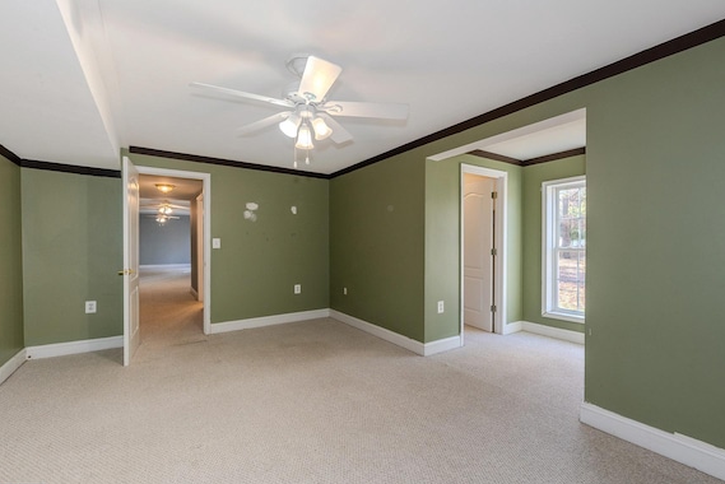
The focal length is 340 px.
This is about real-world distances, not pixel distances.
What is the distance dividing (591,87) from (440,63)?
1.02 metres

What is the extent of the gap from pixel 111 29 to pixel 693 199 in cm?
313

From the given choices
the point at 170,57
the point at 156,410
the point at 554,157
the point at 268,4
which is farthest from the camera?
the point at 554,157

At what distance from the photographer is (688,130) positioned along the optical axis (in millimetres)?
1791

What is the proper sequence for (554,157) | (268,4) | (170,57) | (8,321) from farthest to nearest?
(554,157)
(8,321)
(170,57)
(268,4)

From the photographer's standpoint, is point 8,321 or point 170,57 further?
point 8,321

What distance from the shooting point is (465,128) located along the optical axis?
9.99 feet

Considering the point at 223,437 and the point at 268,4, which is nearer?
the point at 268,4

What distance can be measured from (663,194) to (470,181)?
9.54 ft

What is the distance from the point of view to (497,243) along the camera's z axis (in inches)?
173

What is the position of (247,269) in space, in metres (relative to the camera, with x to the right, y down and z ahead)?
(-1.55, 0.37, 4.65)

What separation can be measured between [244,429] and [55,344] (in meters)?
2.77

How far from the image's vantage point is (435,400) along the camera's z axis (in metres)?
2.58

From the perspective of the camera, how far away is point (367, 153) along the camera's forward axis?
4.14 m

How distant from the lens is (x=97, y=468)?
5.95 ft

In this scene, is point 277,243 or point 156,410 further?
point 277,243

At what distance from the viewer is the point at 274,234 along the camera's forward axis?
191 inches

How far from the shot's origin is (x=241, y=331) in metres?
4.44

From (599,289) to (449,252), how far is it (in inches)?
67.4

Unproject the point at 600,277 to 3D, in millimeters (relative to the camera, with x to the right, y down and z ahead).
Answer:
(1519, 223, 2155)

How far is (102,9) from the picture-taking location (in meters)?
1.58

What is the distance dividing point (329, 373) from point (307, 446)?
107 centimetres

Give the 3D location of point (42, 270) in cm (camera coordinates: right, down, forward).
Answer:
(-325, 29, 350)
